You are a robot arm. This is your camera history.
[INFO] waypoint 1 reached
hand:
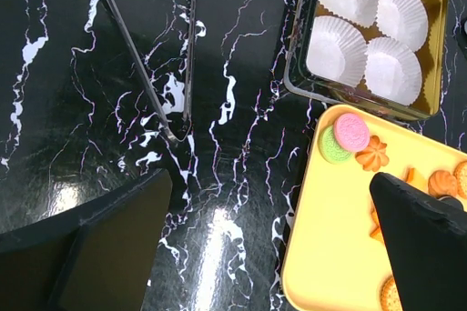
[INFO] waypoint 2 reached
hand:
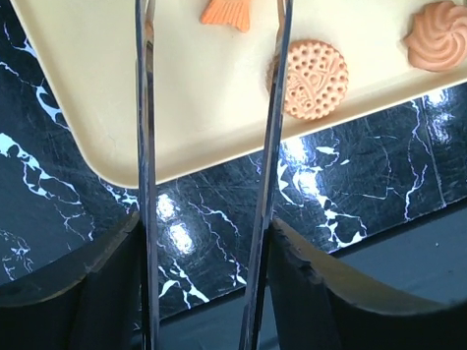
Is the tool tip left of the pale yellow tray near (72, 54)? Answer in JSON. {"answer": false}
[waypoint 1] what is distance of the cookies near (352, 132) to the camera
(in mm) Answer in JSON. {"answer_mm": 388}
